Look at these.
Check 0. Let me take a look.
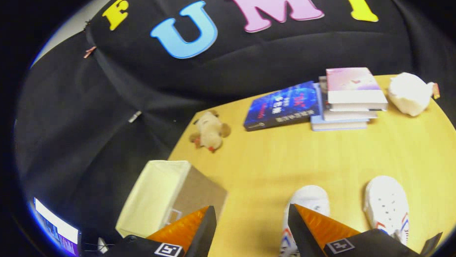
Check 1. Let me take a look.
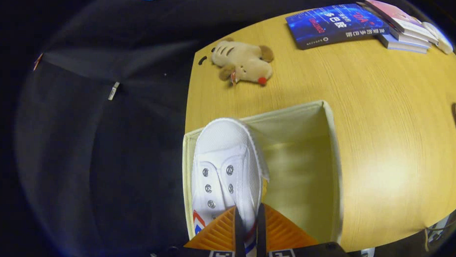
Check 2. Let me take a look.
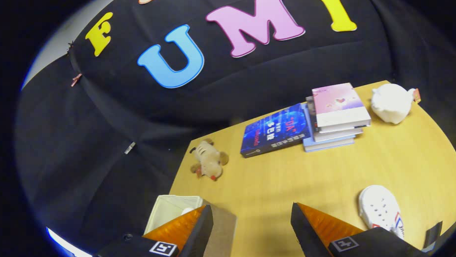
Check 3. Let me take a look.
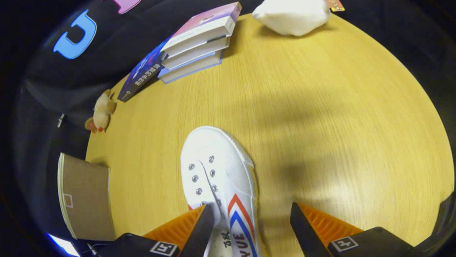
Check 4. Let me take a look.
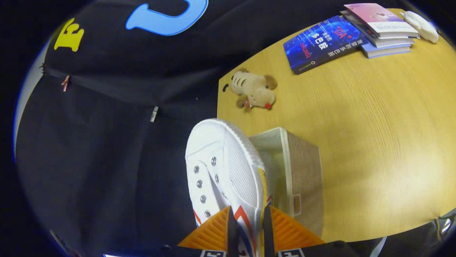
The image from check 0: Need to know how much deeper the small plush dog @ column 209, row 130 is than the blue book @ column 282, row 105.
0.112 m
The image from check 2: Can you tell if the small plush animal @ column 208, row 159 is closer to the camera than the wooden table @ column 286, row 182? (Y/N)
N
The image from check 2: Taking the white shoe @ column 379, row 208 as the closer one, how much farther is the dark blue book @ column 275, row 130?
0.371 m
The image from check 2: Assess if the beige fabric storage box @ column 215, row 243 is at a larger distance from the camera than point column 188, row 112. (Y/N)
N
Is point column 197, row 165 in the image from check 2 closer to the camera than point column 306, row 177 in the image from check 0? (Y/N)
N
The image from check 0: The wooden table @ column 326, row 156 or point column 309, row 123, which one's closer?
the wooden table @ column 326, row 156
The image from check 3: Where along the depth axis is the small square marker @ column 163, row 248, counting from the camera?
0.062 m
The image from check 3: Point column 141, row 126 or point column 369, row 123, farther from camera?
point column 141, row 126
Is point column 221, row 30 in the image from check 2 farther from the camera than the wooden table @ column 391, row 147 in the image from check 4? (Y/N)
Y
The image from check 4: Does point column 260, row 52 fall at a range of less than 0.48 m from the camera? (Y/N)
N
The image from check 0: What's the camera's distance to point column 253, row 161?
0.447 m
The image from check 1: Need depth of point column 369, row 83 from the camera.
0.227 m
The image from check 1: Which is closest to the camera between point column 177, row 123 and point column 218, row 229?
point column 218, row 229
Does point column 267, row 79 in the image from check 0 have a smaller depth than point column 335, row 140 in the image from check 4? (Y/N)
N
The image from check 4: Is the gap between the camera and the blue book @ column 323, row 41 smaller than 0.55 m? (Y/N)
Y
